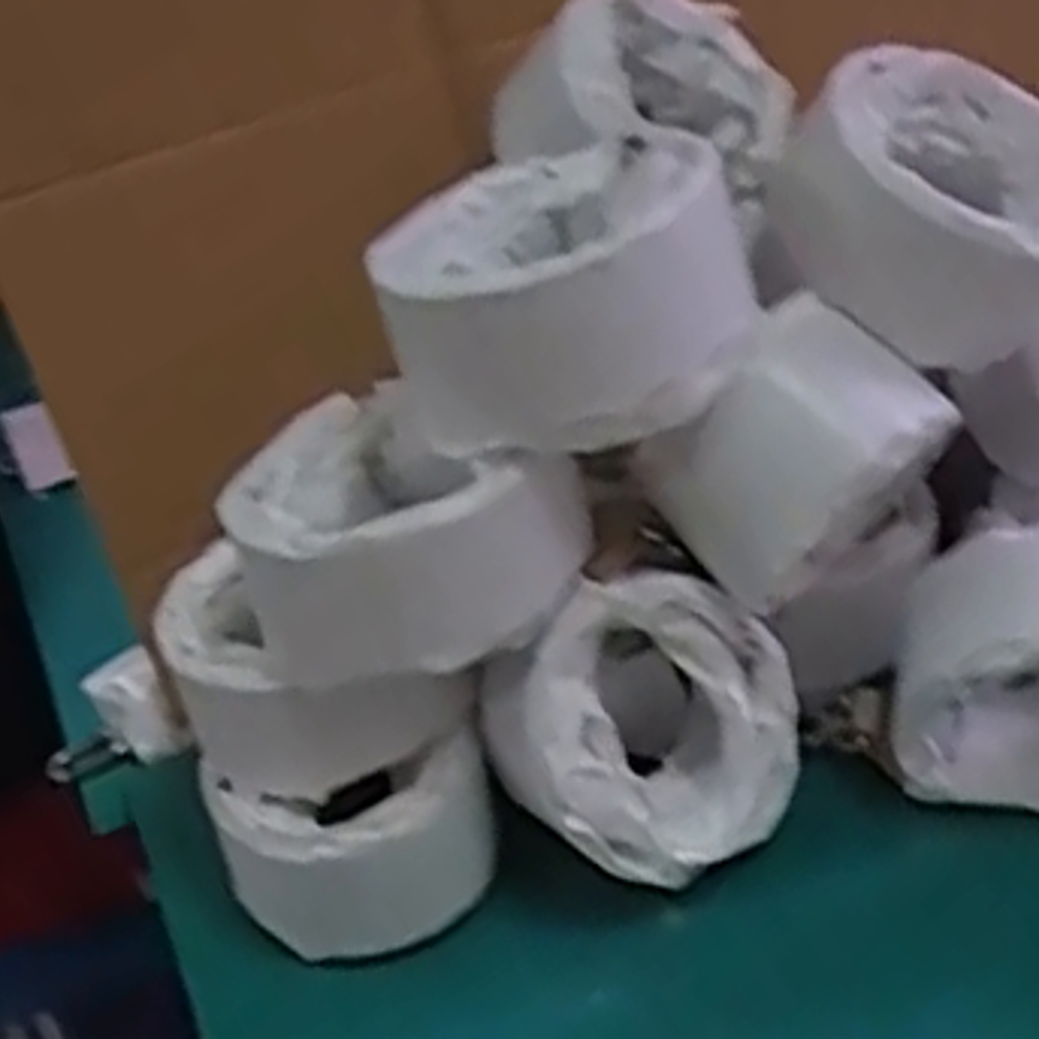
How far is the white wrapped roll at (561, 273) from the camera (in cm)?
45.8
